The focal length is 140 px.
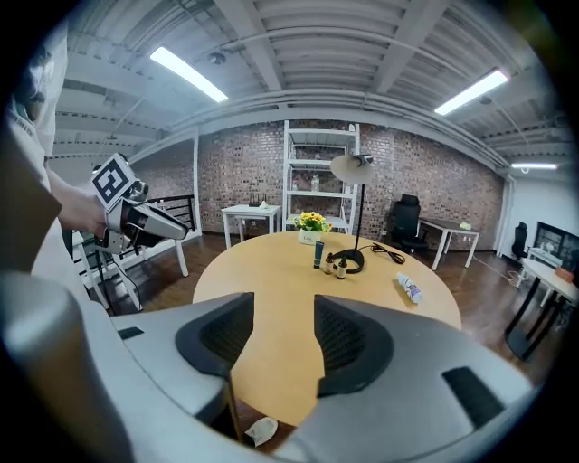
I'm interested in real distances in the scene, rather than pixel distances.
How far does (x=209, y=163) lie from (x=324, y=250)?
3.196 m

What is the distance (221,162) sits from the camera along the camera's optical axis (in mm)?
2643

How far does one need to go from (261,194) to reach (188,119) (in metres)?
2.357

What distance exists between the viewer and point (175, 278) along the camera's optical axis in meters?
1.451

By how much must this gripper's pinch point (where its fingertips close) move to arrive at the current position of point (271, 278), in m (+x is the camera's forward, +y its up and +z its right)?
(0.359, -0.129, -0.042)

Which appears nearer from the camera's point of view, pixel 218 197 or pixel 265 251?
pixel 265 251

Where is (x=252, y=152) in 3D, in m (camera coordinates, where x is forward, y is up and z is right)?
(2.482, 1.488, -0.655)

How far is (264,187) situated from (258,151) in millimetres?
739

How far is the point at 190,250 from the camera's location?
2.247 meters

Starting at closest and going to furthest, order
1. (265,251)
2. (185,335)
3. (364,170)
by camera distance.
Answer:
1. (185,335)
2. (364,170)
3. (265,251)

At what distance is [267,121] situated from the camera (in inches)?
88.70

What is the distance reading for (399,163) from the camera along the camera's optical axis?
6.511 ft

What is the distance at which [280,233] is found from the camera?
0.955m

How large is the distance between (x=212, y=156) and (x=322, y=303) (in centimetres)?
346.9

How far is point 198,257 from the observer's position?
205.9 cm

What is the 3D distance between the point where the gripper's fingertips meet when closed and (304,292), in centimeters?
33.1

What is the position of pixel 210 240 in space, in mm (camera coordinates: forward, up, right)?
(2753, -307, -1647)

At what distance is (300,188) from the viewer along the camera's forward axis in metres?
2.471

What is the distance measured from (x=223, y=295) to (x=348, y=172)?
59.8 cm

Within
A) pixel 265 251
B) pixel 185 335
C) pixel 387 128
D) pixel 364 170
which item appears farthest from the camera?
pixel 387 128

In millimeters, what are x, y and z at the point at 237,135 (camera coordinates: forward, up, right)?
(2440, 1914, -1004)

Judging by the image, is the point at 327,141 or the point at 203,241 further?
the point at 203,241

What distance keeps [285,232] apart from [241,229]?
1.909m

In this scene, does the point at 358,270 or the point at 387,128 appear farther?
the point at 387,128

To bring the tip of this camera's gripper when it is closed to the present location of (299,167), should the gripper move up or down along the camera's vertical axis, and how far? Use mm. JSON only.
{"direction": "up", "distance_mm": 1106}

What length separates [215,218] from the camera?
9.803ft

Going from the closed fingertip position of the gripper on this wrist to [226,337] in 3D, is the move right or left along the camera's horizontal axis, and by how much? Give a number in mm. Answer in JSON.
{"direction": "left", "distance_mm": 27}
